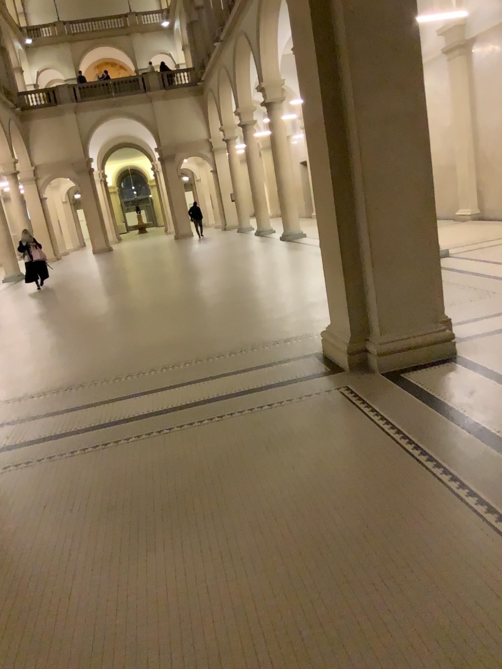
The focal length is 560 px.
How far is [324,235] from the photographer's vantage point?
4.72 metres

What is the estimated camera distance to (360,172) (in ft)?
14.4

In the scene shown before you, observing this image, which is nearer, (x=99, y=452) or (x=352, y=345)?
(x=99, y=452)

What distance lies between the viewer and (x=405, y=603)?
211cm

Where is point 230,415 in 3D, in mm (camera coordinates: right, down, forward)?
(-152, 685, 4301)

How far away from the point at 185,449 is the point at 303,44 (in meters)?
3.25

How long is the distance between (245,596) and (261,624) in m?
0.18

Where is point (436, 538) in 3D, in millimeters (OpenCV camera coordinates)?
(822, 929, 2441)

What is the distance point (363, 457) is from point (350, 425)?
1.52 ft

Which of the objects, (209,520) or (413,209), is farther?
(413,209)

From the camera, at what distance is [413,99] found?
4375 mm

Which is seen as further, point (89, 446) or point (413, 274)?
point (413, 274)

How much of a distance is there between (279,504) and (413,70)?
3405mm

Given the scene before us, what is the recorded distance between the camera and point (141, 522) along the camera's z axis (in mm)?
2988

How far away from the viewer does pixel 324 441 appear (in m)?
3.57

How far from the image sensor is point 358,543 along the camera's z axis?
2506 mm

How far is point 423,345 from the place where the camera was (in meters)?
4.68

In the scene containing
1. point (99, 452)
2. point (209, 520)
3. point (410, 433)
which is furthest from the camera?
point (99, 452)

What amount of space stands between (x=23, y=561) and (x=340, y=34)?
4040mm

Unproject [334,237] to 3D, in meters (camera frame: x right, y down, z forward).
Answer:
(0.72, -0.75, 4.68)

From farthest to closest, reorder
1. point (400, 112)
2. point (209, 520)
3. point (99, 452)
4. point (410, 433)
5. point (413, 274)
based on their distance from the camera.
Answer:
1. point (413, 274)
2. point (400, 112)
3. point (99, 452)
4. point (410, 433)
5. point (209, 520)

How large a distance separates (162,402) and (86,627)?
8.37 ft

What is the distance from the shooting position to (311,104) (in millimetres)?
4445
